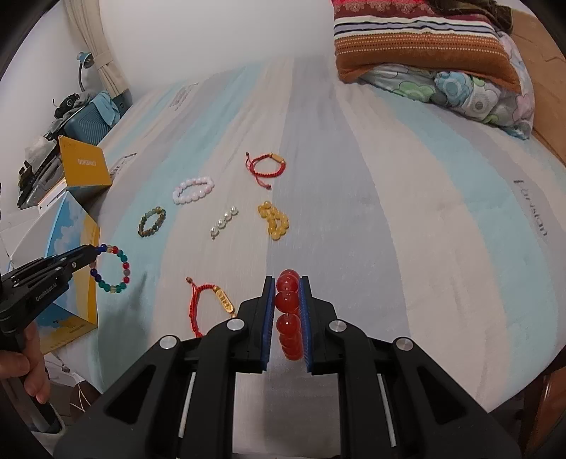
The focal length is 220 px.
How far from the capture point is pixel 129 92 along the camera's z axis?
3.003ft

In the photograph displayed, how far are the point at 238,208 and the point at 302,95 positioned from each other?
49.9 cm

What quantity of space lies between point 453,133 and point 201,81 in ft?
3.63

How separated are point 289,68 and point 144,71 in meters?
0.91

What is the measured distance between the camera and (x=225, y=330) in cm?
7.1

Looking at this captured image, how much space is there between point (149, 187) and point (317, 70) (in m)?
0.79

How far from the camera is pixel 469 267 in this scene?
198mm

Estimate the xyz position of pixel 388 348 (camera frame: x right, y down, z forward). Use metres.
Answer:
(0.036, 0.043, 0.065)

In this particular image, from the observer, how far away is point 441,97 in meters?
0.49

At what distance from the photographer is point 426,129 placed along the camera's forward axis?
404mm

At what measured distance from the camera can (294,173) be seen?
1.102 feet

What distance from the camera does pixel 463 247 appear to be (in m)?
0.21

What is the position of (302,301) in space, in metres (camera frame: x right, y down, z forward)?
(0.006, 0.033, 0.096)

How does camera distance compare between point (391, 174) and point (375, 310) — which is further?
point (391, 174)

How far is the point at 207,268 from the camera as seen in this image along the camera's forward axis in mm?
249

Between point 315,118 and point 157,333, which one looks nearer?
point 157,333

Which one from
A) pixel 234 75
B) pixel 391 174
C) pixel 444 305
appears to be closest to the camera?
pixel 444 305

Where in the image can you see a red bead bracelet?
(288, 314)
